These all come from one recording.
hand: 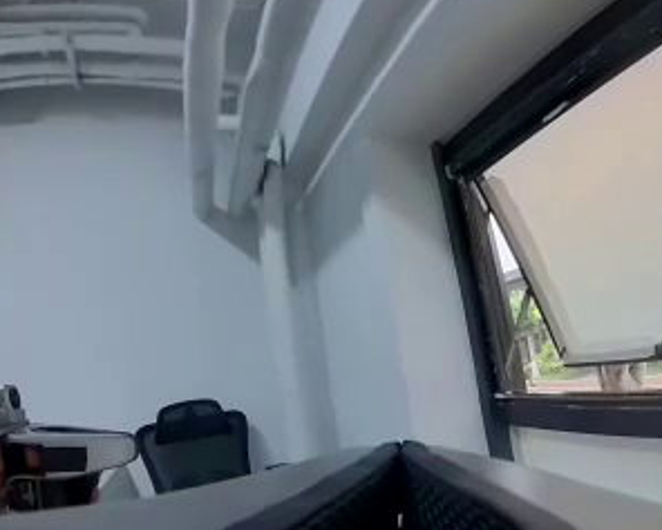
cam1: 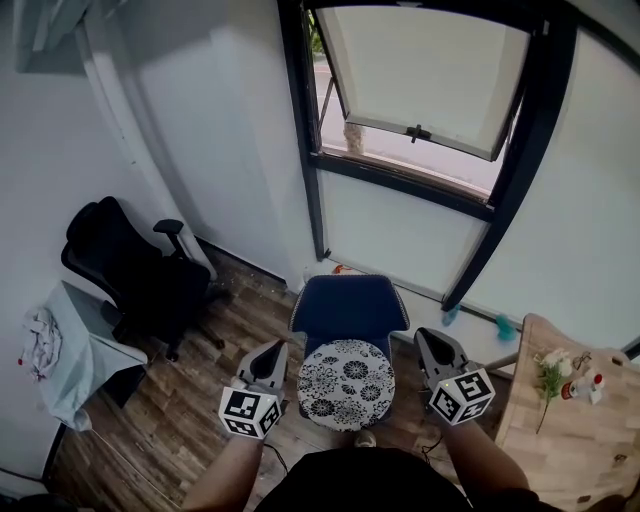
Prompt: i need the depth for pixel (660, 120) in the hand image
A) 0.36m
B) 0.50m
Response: B) 0.50m

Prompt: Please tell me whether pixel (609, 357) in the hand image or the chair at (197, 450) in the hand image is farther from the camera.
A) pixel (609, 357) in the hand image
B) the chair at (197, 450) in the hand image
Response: B) the chair at (197, 450) in the hand image

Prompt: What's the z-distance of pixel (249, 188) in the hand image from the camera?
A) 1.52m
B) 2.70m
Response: A) 1.52m

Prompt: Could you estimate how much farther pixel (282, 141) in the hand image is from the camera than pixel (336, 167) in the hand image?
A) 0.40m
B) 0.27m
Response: B) 0.27m

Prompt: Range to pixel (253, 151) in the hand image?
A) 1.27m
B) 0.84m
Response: A) 1.27m

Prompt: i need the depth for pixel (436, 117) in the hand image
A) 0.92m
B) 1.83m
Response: A) 0.92m

